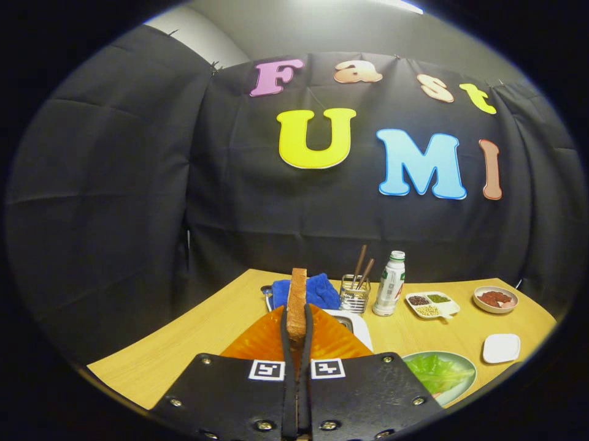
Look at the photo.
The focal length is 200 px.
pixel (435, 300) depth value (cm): 46.0
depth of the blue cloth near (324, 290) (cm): 48.5
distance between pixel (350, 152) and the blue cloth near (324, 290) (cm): 54.3
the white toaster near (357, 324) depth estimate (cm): 20.2
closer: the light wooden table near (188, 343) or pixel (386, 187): light wooden table near (188, 343)
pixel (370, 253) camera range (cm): 67.5
